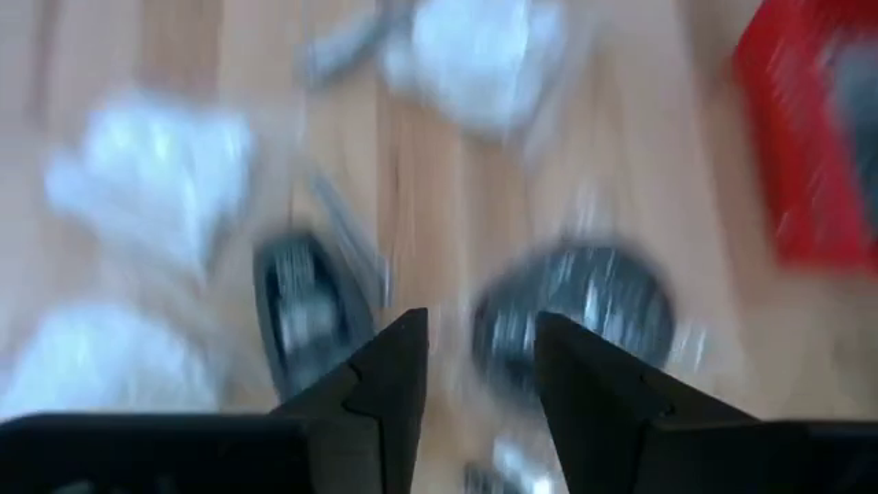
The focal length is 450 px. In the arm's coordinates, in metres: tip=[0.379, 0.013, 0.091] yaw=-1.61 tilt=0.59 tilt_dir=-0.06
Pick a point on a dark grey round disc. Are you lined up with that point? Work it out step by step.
Dark grey round disc: pixel (583, 281)
Spot straight below the gripper: (460, 337)
Gap right in the picture ≈ 0.058 m
Gap up in the picture ≈ 0.025 m
Picture right, in the arm's axes = (cos(yaw), sin(yaw)) = (cos(-1.61), sin(-1.61)) = (-0.039, -0.999)
Picture up, in the arm's axes = (-sin(yaw), cos(yaw)) = (0.999, -0.039)
Move = gap right × picture right + gap up × picture up = 0.058 × (-0.039, -0.999) + 0.025 × (0.999, -0.039) = (0.023, -0.059) m
New position = tip + move = (0.379, 0.013) + (0.023, -0.059) = (0.402, -0.046) m
Distance to move = √(0.023² + (-0.059)²) = 0.063 m
Lined up (within 0.02 m)? 0.063 ≥ 0.02, so no
